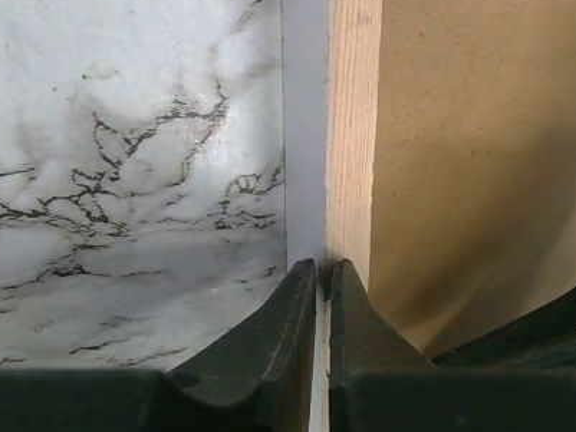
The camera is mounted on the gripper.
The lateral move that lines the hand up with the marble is 5.1 cm left.
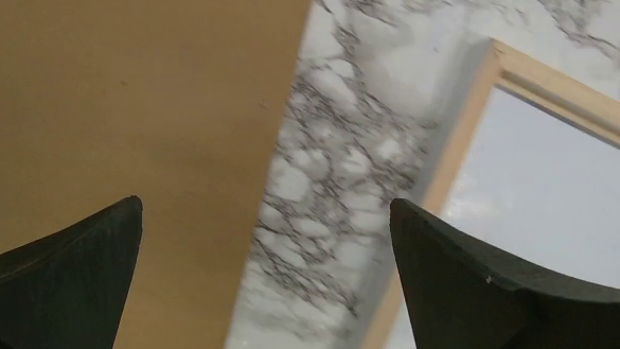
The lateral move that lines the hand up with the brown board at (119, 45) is 9.2 cm left.
